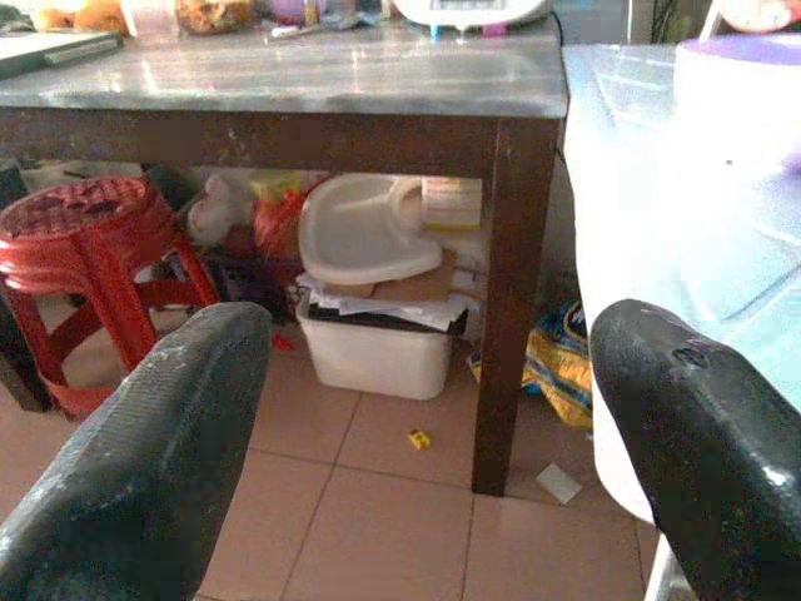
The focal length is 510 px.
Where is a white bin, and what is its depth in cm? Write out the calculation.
Location: (359, 357)
Edge pixels: (307, 340), (445, 375)
Apparent size = √((445 - 307)² + (375 - 340)²) = 142 px
True size ≈ 29.8 cm
Distance = focal length × true size / apparent size = 510 × 29.8 / 142 = 107.0 cm
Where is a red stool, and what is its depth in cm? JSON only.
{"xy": [84, 237], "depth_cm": 85.1}
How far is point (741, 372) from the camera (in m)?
0.069
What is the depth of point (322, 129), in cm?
56.4
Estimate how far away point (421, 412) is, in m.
1.094
